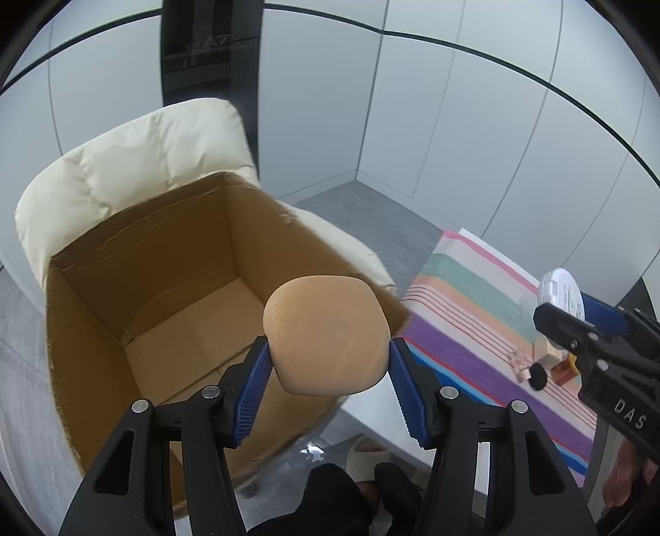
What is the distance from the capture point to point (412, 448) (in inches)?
10.21

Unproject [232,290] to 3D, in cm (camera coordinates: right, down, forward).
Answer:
(-17.2, 2.1, 43.2)

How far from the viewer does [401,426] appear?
0.917 ft

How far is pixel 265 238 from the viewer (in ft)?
0.995

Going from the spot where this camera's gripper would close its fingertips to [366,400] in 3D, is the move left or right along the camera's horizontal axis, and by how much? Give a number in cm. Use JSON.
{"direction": "right", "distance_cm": 5.0}

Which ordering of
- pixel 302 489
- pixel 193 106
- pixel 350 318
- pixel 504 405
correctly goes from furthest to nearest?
pixel 302 489, pixel 193 106, pixel 504 405, pixel 350 318

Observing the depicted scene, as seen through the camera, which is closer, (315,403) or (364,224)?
(315,403)

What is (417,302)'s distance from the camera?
1.360 ft

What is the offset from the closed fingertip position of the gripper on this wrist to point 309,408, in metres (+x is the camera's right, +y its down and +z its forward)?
(-0.025, 0.141, 0.180)

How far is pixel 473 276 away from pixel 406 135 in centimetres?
107.6

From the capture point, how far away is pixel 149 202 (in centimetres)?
24.5

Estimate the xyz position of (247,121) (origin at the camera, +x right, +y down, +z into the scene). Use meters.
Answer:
(-0.321, -0.622, 0.822)

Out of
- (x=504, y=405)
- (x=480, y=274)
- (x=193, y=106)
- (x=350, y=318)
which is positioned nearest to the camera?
(x=350, y=318)

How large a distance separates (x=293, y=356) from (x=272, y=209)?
190 millimetres

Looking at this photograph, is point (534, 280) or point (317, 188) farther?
point (317, 188)

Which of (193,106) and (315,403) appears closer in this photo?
(315,403)

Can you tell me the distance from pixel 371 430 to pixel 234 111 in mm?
609

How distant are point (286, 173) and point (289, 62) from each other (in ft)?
1.841

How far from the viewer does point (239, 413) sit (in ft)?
0.229

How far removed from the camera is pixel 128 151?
1.017 feet

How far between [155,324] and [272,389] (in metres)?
0.233

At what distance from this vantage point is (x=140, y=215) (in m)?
0.245

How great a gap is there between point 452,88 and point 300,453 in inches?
62.81

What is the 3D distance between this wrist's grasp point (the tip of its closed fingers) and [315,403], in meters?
0.229

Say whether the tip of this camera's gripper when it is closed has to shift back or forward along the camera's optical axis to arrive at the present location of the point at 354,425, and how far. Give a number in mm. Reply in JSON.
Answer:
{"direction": "forward", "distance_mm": 166}

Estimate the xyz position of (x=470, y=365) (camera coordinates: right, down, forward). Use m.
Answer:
(0.228, 0.139, 0.343)

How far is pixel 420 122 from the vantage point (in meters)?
1.088
